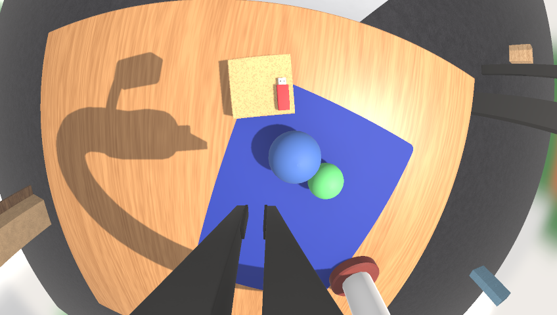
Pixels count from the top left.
### Which is more close to camera, the box at (259, 84) or the spot at (90, 233)?
the box at (259, 84)

### Kindly provide the distance between the spot at (467, 258) and the box at (259, 84).
294.6cm

### Estimate depth: the ball at (294, 157).
19.4cm

### Can you tell me whether the spot at (240, 172) or the spot at (467, 258) is closer to the camera?
the spot at (240, 172)

